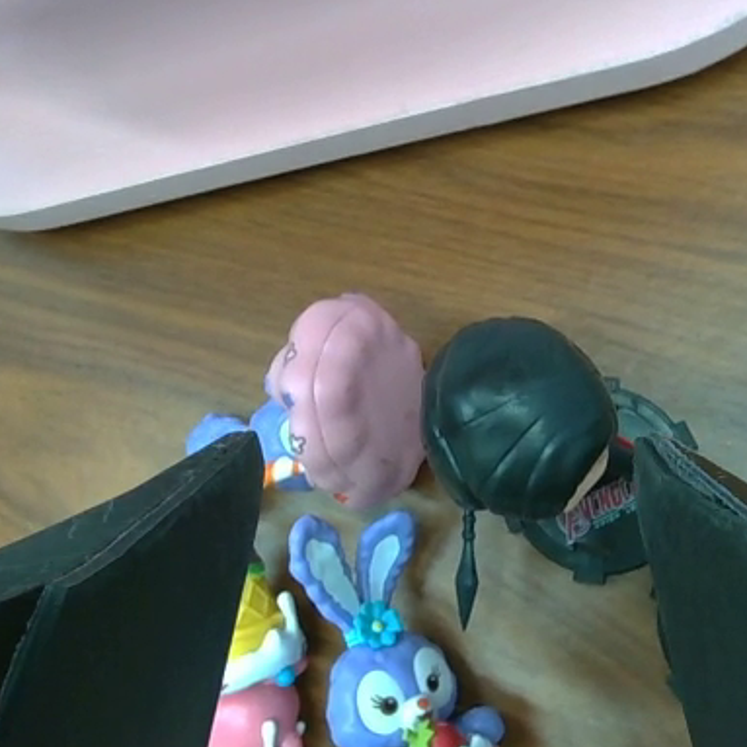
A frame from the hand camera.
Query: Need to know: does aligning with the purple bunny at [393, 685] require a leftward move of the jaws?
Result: yes
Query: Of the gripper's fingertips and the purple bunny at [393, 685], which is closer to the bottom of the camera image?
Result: the purple bunny at [393, 685]
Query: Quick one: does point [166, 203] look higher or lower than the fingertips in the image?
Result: higher
